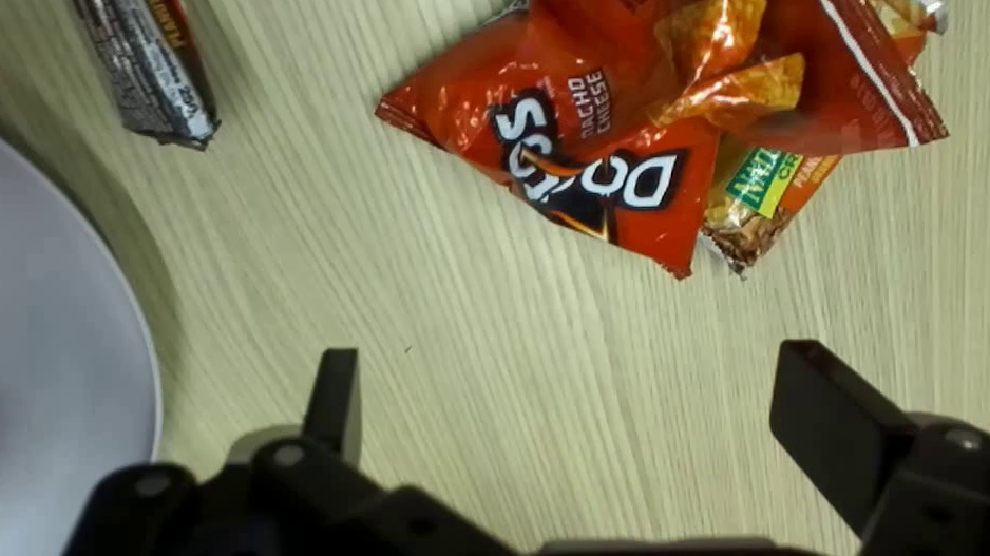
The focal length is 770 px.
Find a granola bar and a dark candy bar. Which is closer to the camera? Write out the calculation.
Granola bar: at (764, 179), depth ≈ 29.8 cm
Dark candy bar: at (130, 23), depth ≈ 22.9 cm
Compare the depths: 22.9 < 29.8
Answer: dark candy bar
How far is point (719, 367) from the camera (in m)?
0.37
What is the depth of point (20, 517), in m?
0.33
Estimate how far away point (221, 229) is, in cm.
29.4
